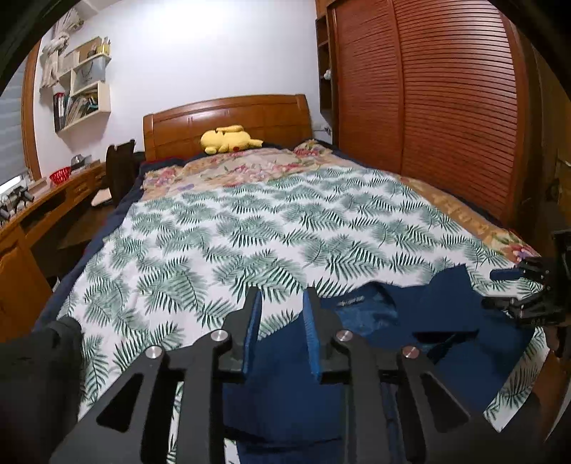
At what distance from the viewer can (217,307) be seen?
1.256 feet

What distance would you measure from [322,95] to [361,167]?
1.156 metres

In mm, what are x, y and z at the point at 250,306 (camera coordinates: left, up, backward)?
(16, -34, -103)

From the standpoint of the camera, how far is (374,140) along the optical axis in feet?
4.019

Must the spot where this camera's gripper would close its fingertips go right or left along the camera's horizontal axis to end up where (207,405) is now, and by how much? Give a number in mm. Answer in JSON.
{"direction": "left", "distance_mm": 21}

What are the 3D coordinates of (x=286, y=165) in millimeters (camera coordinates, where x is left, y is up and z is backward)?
(-12, 461, -1348)

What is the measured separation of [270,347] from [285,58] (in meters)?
2.200

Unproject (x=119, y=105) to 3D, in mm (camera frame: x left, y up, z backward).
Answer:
(1450, 1158, -1250)

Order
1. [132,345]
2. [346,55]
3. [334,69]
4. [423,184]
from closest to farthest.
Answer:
[132,345]
[423,184]
[346,55]
[334,69]

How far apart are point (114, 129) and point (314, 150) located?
5.879ft

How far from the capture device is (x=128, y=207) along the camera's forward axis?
0.882m

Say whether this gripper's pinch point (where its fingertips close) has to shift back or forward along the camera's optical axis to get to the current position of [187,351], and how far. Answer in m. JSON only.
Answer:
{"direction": "back", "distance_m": 0.059}

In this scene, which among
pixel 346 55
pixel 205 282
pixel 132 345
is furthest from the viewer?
pixel 346 55

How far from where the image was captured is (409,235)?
55.4cm

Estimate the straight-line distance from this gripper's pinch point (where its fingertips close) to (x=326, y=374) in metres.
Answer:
0.069

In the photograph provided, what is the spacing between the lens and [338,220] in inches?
25.57

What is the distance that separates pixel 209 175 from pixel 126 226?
2.209 feet

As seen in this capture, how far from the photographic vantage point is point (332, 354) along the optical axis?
0.072 m

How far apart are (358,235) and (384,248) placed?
0.297ft

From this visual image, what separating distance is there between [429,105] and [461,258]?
780 millimetres

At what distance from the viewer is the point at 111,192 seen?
3.082 feet

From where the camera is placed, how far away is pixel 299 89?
67.88 inches

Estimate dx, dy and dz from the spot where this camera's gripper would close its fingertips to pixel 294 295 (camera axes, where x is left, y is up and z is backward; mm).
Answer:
(-20, -76, -278)

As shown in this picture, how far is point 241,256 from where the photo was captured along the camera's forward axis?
52.8 centimetres

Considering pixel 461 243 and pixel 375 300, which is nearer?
pixel 375 300

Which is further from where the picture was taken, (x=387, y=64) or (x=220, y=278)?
(x=387, y=64)
